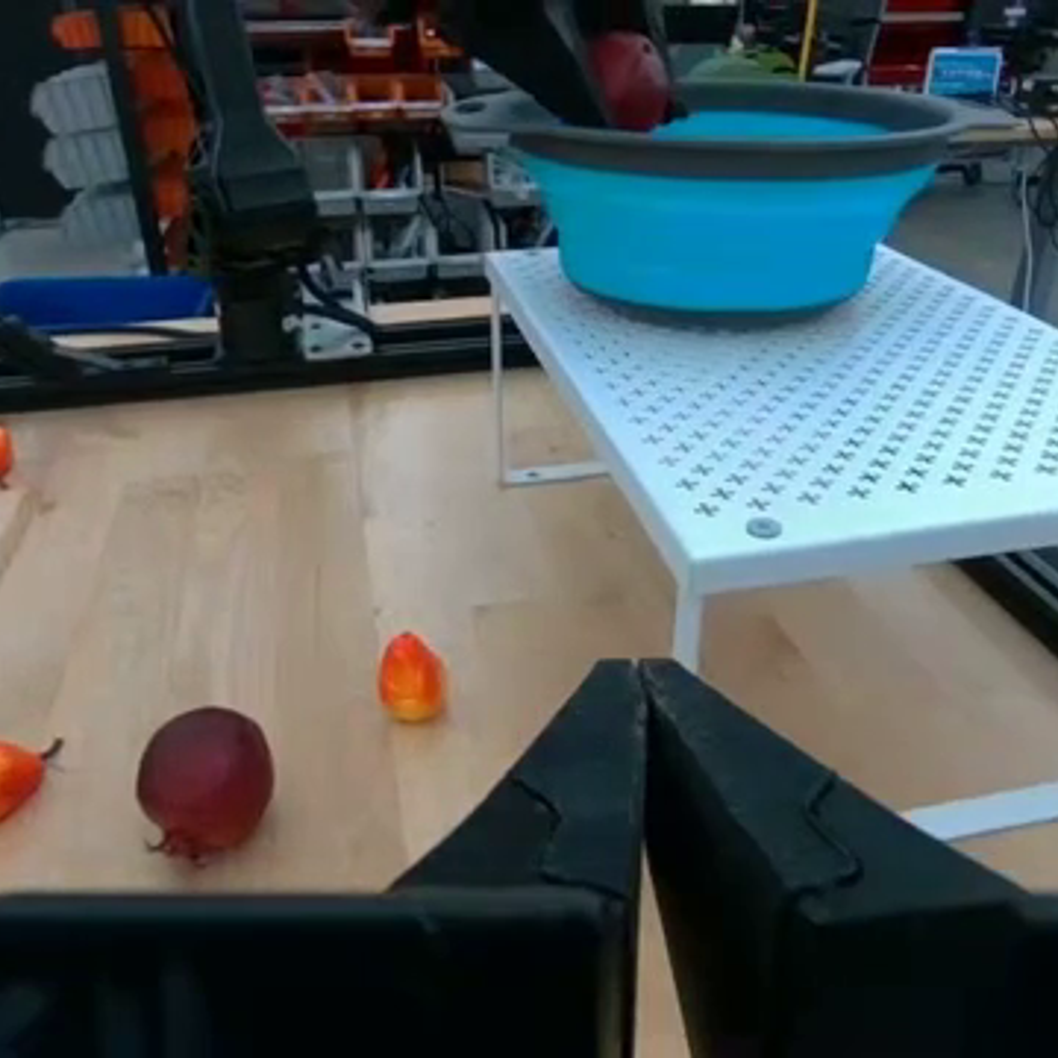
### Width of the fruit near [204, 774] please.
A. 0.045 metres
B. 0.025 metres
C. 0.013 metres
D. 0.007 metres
A. 0.045 metres

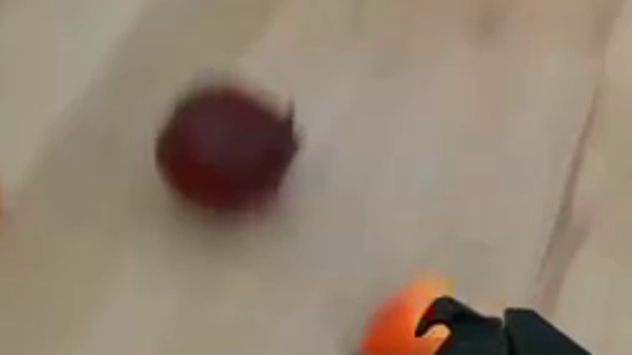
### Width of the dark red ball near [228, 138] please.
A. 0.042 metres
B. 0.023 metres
A. 0.042 metres

